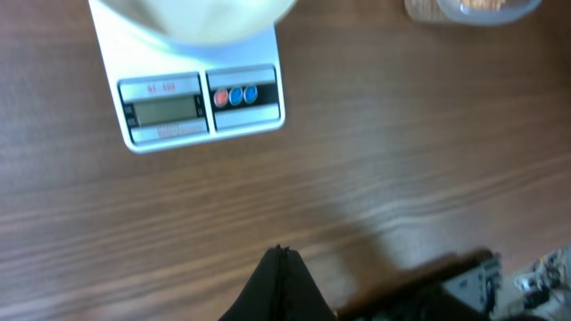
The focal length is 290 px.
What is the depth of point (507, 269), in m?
0.47
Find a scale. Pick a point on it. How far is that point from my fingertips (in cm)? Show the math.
Where the fingertips would meet: at (283, 263), depth ≈ 9.5 cm
Scale: at (197, 94), depth ≈ 26.2 cm
Ahead = object depth − fingertip depth = 26.2 − 9.5 = 16.7 cm
Right of the fingertips ≈ -8.0 cm
Down from the fingertips ≈ -9.4 cm
Total distance = √(ahead² + right² + down²) = √(16.7² + (-8.0)² + (-9.4)²) = 20.8 cm
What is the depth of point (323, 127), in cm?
33.1
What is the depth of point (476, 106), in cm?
41.4
